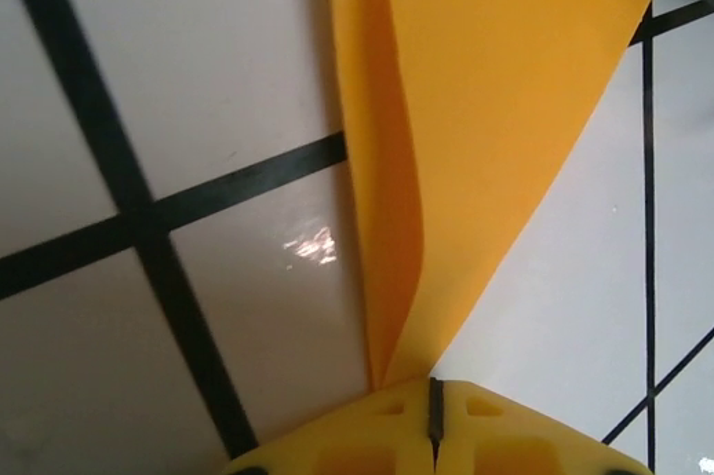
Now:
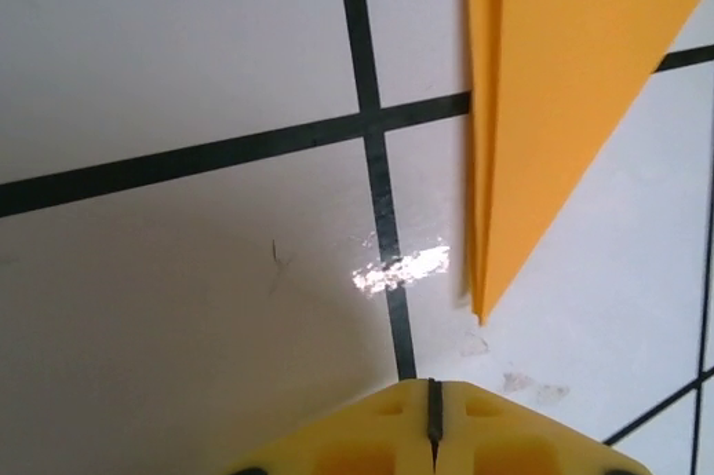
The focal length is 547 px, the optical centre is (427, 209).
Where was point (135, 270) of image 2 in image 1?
out of view
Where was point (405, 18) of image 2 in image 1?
[171, 60]
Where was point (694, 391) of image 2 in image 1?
[643, 408]
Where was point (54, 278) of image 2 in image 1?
out of view
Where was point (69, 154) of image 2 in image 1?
out of view
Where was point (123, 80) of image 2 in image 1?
out of view
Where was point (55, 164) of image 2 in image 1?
out of view
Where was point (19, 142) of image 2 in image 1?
out of view
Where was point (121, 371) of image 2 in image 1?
out of view
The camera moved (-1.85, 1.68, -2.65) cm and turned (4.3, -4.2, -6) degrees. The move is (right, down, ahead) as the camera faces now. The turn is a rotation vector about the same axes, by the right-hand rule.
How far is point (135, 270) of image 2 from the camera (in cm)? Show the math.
In image 1: out of view, so can't triangulate
Estimated depth ~ 7.6 cm
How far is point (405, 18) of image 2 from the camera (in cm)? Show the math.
In image 1: (171, 60)
Lens distortion: small
Corrected for the turn = (171, 60) rotated by (-4.3, 4.2, 6) degrees = (236, 84)
Shift in x = 236 - 405 = -169 px
Pixels from centre = 236 - 427 = -191 px
Depth = (focal length * move right - pixels from centre * move ahead) / shift = (547 * (-1.85) - (-191) * (-2.65)) / (-169) = (-1011.95 - 506.15) / (-169) = -1518.1 / (-169) = 9.0 cm
